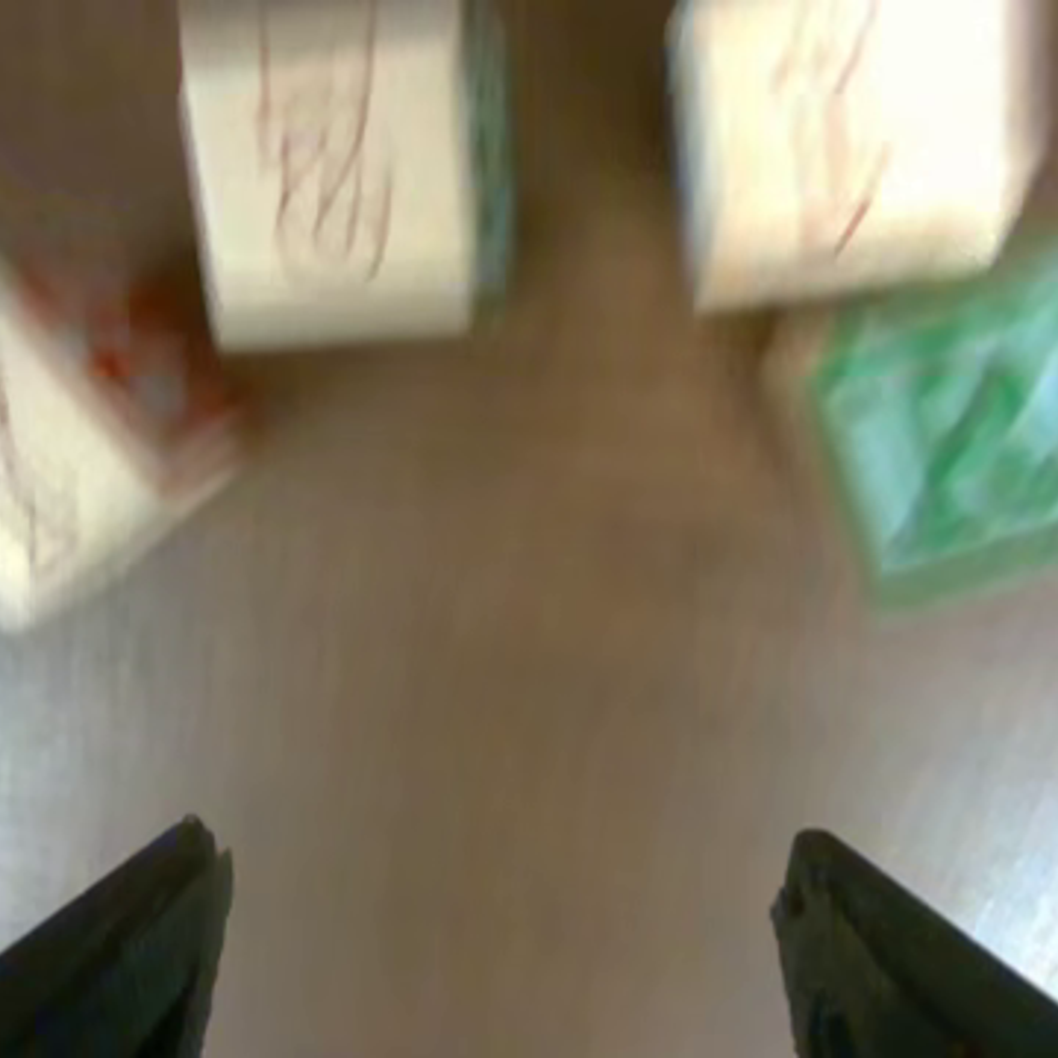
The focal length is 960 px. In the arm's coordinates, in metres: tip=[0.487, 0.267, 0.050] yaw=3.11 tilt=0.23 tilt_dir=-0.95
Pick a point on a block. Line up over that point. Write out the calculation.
Block: at (345, 113)
Spot straight below the gripper: (548, 668)
Gap right in the image: about -0.019 m
Gap up in the image: about 0.074 m
Image right, in the arm's axes = (cos(yaw), sin(yaw)) = (cos(3.11), sin(3.11)) = (-1.000, 0.032)
Image up, in the arm's axes = (-sin(yaw), cos(yaw)) = (-0.032, -1.000)
Move = gap right * image right + gap up * image up = -0.019 * (-1.000, 0.032) + 0.074 * (-0.032, -1.000) = (0.017, -0.075) m
Goal = tip + move = (0.487, 0.267) + (0.017, -0.075) = (0.504, 0.192) m
Length of the move = sqrt(0.017^2 + (-0.075)^2) = 0.077 m
Lined up before moving (within 0.02 m)? 0.077 >= 0.02, so no
